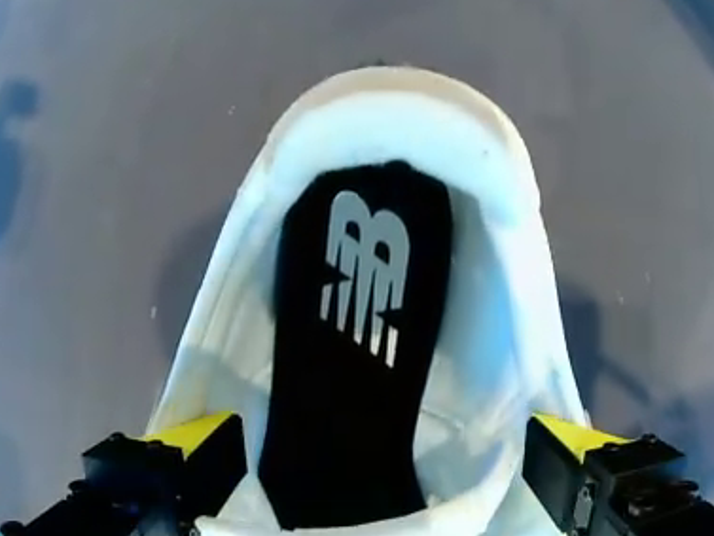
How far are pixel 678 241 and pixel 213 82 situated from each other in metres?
0.274

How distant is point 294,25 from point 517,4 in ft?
0.411

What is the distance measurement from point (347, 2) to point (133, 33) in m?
0.130

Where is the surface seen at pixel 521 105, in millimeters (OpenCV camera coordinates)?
(82, -83, 179)

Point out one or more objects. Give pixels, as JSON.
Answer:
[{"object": "shoe", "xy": [389, 118]}]

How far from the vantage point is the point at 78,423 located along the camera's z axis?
0.188 m

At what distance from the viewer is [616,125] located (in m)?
0.178

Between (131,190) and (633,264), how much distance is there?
270 millimetres

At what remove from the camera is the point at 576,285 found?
180mm

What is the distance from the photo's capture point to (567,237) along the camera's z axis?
18.0 cm

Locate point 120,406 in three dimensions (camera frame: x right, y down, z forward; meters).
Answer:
(-0.134, 0.076, 0.187)

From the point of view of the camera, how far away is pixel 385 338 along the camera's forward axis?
0.464 ft

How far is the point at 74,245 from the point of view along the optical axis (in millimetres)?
186

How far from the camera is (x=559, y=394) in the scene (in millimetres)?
92

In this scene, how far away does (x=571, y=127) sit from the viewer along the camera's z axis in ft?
0.586
